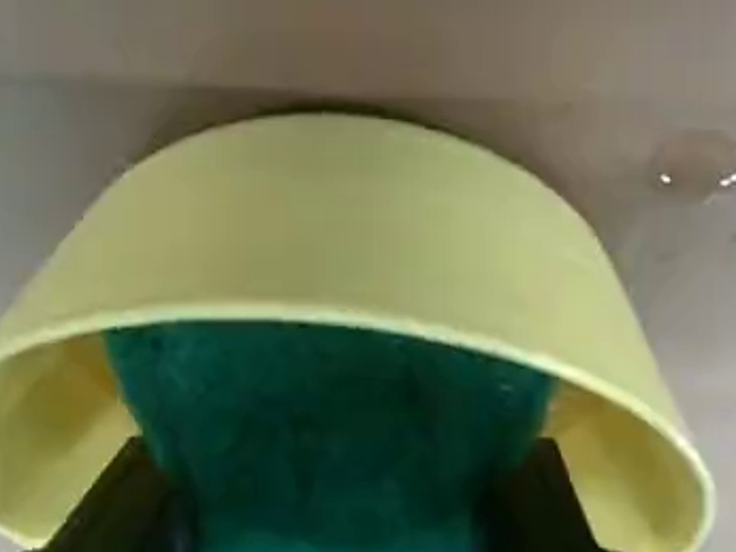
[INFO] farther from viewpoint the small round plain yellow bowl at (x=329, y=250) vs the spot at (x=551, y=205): spot at (x=551, y=205)
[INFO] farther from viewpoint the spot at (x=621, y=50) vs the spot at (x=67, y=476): spot at (x=67, y=476)
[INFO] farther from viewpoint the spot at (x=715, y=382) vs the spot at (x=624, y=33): spot at (x=715, y=382)
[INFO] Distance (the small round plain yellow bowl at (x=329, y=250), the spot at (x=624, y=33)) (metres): 0.051
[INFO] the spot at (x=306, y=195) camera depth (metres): 0.102
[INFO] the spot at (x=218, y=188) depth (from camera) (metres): 0.105
